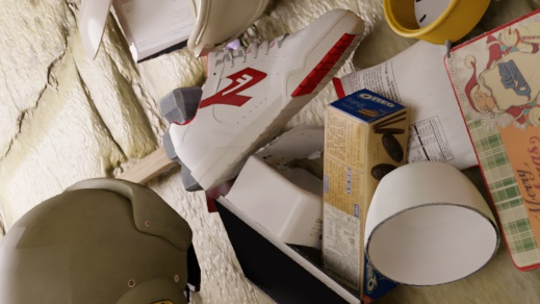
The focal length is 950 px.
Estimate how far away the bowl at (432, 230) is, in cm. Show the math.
Edges: (364, 228), (497, 229)
Physical span: about 11.7 cm
Apparent span = sqrt((497 - 364)^2 + (229 - 228)^2) = 133 px
Depth = focal length * physical span / apparent span = 950 * 11.7 / 133 = 83.6 cm
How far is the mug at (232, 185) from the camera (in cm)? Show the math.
Edges: (206, 204), (290, 148)
Physical span: about 11.1 cm
Apparent span = sqrt((290 - 206)^2 + (204 - 148)^2) = 101 px
Depth = focal length * physical span / apparent span = 950 * 11.1 / 101 = 104.4 cm
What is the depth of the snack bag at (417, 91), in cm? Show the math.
Edges: (427, 42), (460, 169)
Physical span: about 12.6 cm
Apparent span = sqrt((460 - 427)^2 + (169 - 42)^2) = 131 px
Depth = focal length * physical span / apparent span = 950 * 12.6 / 131 = 91.4 cm
